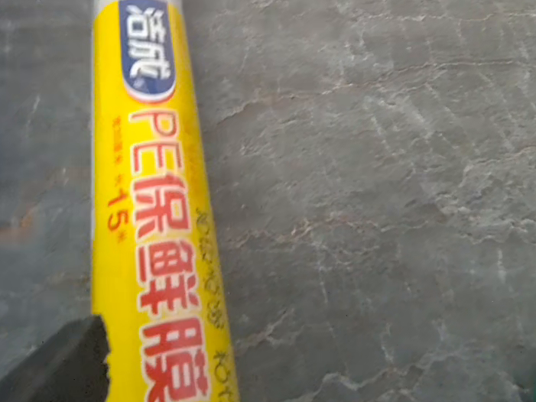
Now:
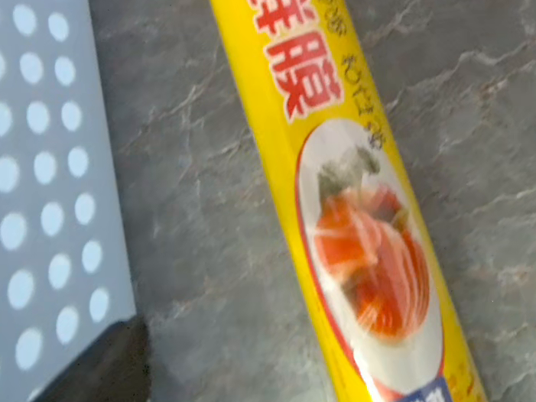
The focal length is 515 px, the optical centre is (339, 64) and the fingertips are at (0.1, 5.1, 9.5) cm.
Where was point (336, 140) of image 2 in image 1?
out of view
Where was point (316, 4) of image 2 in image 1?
[202, 292]
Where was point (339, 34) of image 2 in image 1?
[216, 327]
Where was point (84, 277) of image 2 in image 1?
out of view
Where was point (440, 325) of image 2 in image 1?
out of view
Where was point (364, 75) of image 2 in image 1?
[231, 377]
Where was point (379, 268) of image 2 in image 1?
out of view
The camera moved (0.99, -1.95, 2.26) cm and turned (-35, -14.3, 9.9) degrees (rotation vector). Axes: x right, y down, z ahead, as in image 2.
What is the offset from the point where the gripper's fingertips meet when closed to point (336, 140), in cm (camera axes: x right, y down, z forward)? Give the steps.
Match in image 1: out of view, so can't triangulate
Depth by eye: about 14.2 cm
Right of the camera = (x - centre x) * depth / focal length = (336 - 339) * 14.2 / 515 = -0.1 cm
Down from the camera = (y - centre y) * depth / focal length = (140 - 64) * 14.2 / 515 = 2.1 cm
Offset = (right, down, depth) - fingertips = (-0.1, 2.1, 14.2) - (0.1, 5.1, 9.5) = (-0.2, -3.0, 4.7) cm
Would closing now pinch that exact spot? no
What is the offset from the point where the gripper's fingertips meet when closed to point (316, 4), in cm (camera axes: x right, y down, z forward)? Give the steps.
Match in image 1: (202, 292)
Lens distortion: small, but non-square pixels can throw off triangulation
Depth by eye: about 14.8 cm
Right of the camera = (x - centre x) * depth / focal length = (316 - 339) * 14.8 / 515 = -0.7 cm
Down from the camera = (y - centre y) * depth / focal length = (4 - 64) * 14.8 / 515 = -1.7 cm
Offset = (right, down, depth) - fingertips = (-0.7, -1.7, 14.8) - (0.1, 5.1, 9.5) = (-0.8, -6.8, 5.3) cm
Would closing now pinch that exact spot? no
